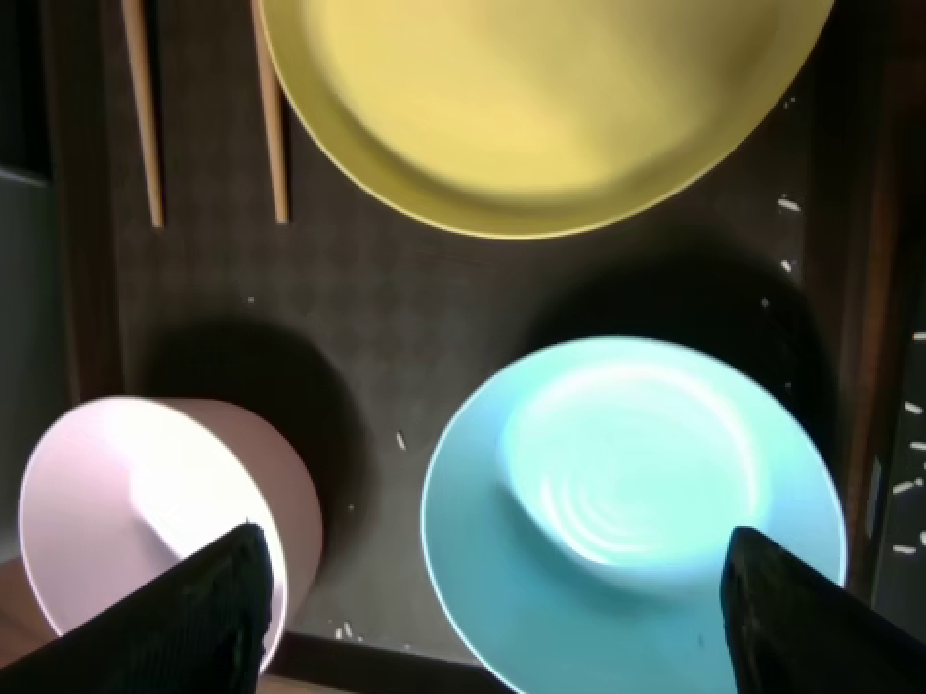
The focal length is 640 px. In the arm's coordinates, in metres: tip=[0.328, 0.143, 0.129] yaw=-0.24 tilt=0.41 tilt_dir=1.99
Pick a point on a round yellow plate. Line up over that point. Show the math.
Round yellow plate: at (522, 116)
Spot straight below the gripper: (588, 410)
Error right in the image: about -0.024 m
Error up in the image: about 0.101 m
Image right, in the arm's axes = (cos(yaw), sin(yaw)) = (cos(-0.24), sin(-0.24)) = (0.971, -0.238)
Image up, in the arm's axes = (-sin(yaw), cos(yaw)) = (0.238, 0.971)
Move = error right * image right + error up * image up = -0.024 * (0.971, -0.238) + 0.101 * (0.238, 0.971) = (0.001, 0.104) m
New position = tip + move = (0.328, 0.143) + (0.001, 0.104) = (0.329, 0.247) m
Length of the move = sqrt(0.001^2 + 0.104^2) = 0.104 m
Already lined up (within 0.02 m)? 0.104 >= 0.02, so no
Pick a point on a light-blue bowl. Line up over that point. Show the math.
Light-blue bowl: at (579, 597)
Spot straight below the gripper: (588, 410)
Error right in the image: about -0.002 m
Error up in the image: about -0.067 m
Image right, in the arm's axes = (cos(yaw), sin(yaw)) = (cos(-0.24), sin(-0.24)) = (0.971, -0.238)
Image up, in the arm's axes = (-sin(yaw), cos(yaw)) = (0.238, 0.971)
Move = error right * image right + error up * image up = -0.002 * (0.971, -0.238) + (-0.067) * (0.238, 0.971) = (-0.018, -0.065) m
New position = tip + move = (0.328, 0.143) + (-0.018, -0.065) = (0.310, 0.078) m
Length of the move = sqrt((-0.018)^2 + (-0.065)^2) = 0.067 m
Already lined up (within 0.02 m)? 0.067 >= 0.02, so no
